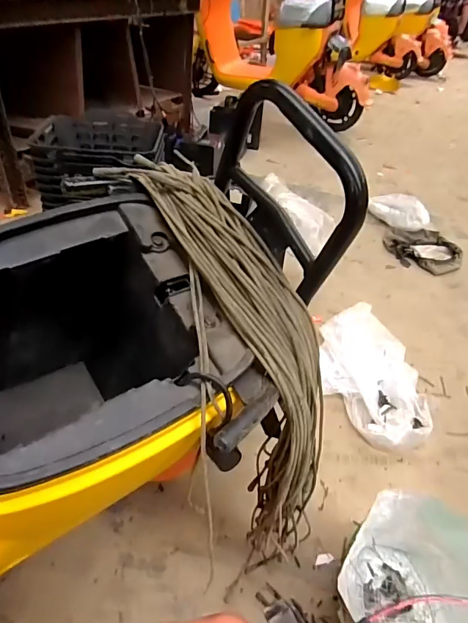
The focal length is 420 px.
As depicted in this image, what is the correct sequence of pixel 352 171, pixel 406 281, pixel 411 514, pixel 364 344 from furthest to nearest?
pixel 406 281, pixel 364 344, pixel 411 514, pixel 352 171

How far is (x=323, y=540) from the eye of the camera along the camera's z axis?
81.4 centimetres

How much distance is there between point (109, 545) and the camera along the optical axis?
30.26 inches

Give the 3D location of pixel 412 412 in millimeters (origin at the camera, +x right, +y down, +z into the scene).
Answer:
(439, 248, 1039)

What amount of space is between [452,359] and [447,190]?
1.213 meters

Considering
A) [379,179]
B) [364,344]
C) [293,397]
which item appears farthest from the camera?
[379,179]

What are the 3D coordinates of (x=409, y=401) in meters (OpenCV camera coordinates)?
(0.442, 0.226, 1.064)

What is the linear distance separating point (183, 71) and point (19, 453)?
2.360 m

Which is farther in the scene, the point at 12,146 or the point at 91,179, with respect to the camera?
the point at 12,146

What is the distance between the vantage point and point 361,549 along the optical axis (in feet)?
2.500

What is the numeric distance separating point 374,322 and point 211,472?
69.6 centimetres

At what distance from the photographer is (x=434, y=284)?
1489mm

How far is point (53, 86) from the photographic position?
1.600m

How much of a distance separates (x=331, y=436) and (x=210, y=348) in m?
0.686

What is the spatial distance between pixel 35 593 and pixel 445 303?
4.471ft

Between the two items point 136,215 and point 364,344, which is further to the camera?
point 364,344

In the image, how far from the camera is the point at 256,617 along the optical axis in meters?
0.725

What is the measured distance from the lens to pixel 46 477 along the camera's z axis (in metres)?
0.321

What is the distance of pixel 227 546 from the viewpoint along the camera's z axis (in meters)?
0.797

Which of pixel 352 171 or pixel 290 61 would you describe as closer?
pixel 352 171

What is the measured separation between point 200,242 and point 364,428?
734mm

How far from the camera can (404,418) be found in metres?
1.019

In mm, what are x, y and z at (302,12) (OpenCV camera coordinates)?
(368, -1607, 2267)
